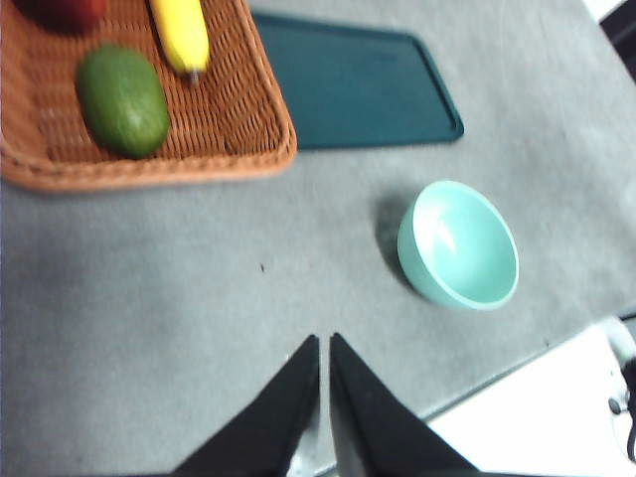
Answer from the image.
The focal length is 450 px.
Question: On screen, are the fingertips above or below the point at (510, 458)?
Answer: above

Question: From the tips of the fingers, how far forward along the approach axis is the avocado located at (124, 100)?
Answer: 19.7 cm

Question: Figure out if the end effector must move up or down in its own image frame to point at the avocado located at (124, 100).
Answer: up

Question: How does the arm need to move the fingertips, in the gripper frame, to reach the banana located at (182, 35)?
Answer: left: 11.2 cm / up: 9.6 cm / forward: 27.9 cm

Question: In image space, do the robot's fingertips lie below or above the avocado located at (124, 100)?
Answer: below

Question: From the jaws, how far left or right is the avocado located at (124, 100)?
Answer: left: 12.9 cm

